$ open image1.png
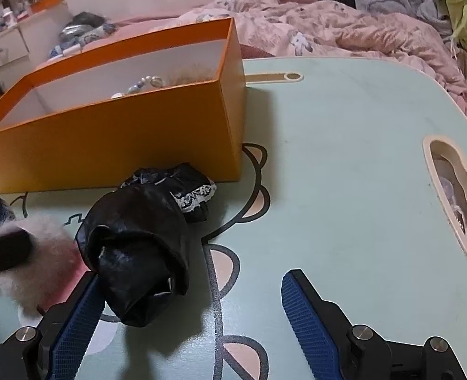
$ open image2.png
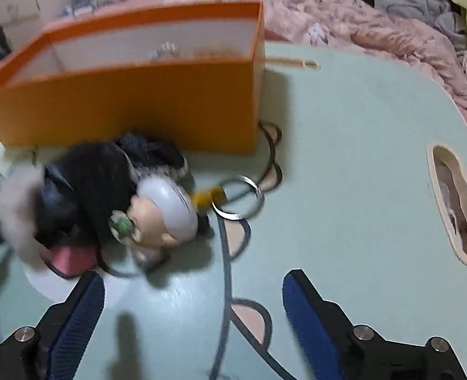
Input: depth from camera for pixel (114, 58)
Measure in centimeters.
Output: About 28.1cm from the camera.
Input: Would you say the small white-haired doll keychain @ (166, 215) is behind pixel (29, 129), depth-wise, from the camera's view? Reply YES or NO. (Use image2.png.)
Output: NO
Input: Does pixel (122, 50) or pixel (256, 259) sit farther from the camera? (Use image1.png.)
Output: Looks like pixel (122, 50).
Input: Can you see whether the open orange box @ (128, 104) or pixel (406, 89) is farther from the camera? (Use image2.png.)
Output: Pixel (406, 89) is further.
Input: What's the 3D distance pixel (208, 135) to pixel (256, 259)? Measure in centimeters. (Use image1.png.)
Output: Roughly 7.2cm.
